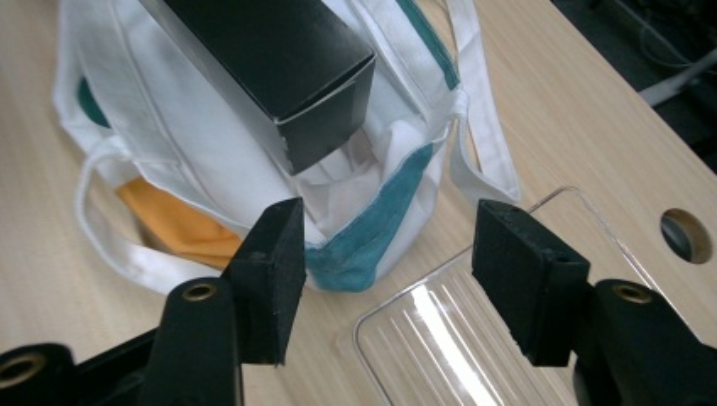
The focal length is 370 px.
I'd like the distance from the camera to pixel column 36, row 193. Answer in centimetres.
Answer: 22.8
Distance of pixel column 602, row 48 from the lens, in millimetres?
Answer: 1418
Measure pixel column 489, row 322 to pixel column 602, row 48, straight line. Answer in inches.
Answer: 63.2
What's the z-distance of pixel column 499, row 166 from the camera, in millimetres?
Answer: 285
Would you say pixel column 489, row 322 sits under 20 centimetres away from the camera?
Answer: no
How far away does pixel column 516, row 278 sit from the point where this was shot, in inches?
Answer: 3.2
